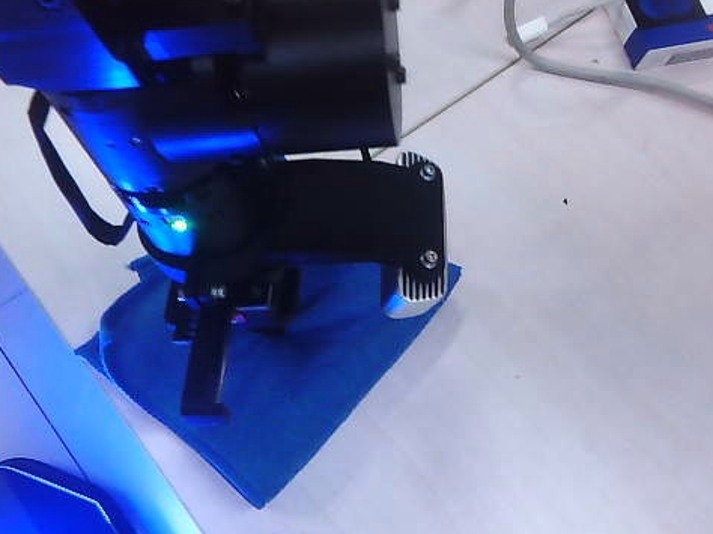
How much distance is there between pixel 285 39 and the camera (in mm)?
189

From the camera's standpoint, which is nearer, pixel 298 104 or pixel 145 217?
pixel 298 104

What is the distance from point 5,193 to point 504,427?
0.322 meters

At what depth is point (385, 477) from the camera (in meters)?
0.366

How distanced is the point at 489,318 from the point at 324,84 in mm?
244

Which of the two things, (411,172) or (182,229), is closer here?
(182,229)

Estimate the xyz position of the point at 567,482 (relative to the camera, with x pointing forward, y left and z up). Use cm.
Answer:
(37.4, -11.6, -11.8)

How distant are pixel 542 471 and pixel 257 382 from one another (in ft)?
0.537

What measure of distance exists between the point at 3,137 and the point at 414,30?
277 millimetres

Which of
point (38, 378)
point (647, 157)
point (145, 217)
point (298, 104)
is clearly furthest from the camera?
point (38, 378)

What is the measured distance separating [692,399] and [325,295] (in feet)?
0.726

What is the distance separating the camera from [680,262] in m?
0.431

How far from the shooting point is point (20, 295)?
3.702 ft

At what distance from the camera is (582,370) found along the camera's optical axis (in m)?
0.399

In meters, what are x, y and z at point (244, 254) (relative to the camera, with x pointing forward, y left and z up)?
(0.271, 0.044, 0.005)

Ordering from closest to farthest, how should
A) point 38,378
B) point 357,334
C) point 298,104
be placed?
1. point 298,104
2. point 357,334
3. point 38,378

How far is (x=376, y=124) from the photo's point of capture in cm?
20.3

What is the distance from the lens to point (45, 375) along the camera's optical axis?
1.083m

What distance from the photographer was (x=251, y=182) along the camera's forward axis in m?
0.254

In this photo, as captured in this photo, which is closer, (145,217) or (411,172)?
(145,217)

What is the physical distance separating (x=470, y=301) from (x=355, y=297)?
7.5cm

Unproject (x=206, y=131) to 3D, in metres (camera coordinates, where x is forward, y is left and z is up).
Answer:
(0.208, 0.045, 0.041)

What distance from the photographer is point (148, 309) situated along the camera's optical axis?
1.185ft
